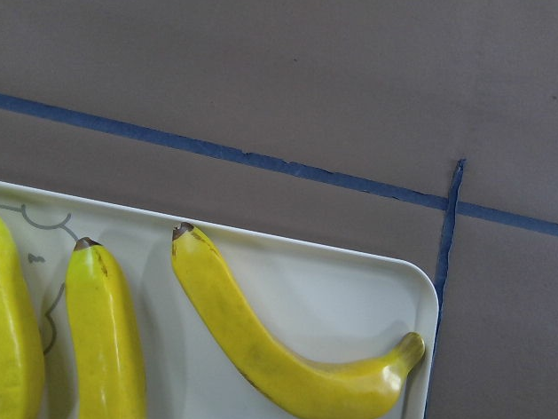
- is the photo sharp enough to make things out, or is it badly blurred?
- it's reasonably sharp, and everything is easy to make out.
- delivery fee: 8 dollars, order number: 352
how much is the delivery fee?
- the delivery fee is 8 dollars.
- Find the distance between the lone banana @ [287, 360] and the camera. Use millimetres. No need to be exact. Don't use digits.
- Two hundred fifty-five millimetres
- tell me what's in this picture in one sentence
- three yellow bananas, one of them only partly in view, sit on a white tray on a grey-brown surface marked with strips of blue tape.
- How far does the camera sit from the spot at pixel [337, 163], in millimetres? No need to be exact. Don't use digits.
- Three hundred ten millimetres
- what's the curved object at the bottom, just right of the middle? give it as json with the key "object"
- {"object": "banana"}
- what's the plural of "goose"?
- the plural of "goose" is "geese".
